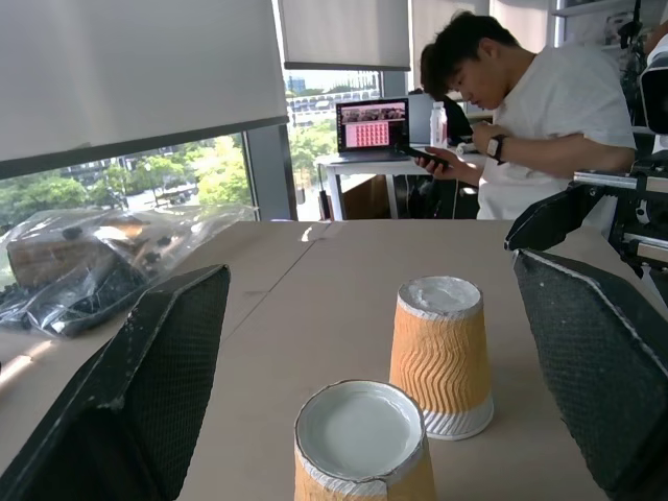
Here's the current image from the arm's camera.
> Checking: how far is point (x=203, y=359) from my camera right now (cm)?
8.1 cm
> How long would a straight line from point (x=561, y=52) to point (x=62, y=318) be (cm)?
109.2 cm
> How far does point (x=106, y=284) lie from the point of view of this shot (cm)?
45.3 cm
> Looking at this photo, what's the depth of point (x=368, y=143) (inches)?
62.5 in
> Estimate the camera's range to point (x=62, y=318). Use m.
0.404 m
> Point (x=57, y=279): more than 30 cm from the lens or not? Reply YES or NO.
YES
